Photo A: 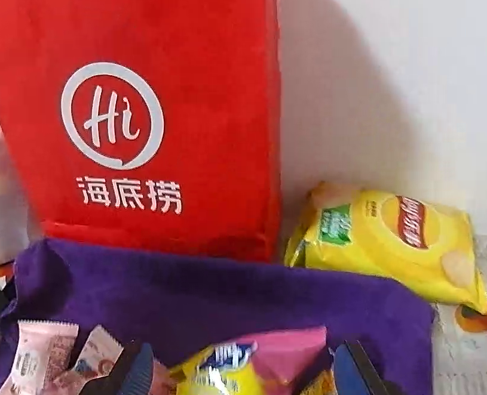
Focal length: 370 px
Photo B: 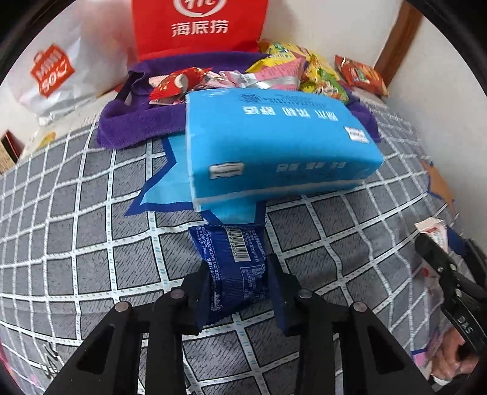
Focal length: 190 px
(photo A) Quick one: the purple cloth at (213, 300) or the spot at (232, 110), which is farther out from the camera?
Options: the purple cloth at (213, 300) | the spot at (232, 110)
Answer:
the purple cloth at (213, 300)
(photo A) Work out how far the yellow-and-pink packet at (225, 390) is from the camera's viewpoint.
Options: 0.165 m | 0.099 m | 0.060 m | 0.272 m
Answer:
0.165 m
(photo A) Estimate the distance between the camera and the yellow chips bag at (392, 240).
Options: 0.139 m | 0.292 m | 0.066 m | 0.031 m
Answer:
0.292 m
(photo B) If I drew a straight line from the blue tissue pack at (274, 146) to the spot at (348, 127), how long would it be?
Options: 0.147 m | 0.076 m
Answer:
0.076 m
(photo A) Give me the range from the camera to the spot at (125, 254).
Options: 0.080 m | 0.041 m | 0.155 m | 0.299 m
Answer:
0.299 m
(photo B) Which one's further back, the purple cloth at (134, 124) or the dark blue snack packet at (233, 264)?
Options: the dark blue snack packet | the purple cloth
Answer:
the purple cloth
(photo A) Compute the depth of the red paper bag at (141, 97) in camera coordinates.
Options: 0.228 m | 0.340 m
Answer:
0.228 m
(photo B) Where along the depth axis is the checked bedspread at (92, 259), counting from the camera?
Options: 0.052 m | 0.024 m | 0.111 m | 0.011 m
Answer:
0.111 m
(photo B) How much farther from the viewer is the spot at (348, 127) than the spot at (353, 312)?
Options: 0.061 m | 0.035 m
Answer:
0.061 m
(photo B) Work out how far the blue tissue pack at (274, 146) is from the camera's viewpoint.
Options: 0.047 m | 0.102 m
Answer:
0.102 m
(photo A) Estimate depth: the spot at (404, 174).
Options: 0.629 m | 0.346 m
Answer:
0.346 m
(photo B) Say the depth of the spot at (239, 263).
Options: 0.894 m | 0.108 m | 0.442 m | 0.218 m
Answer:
0.108 m
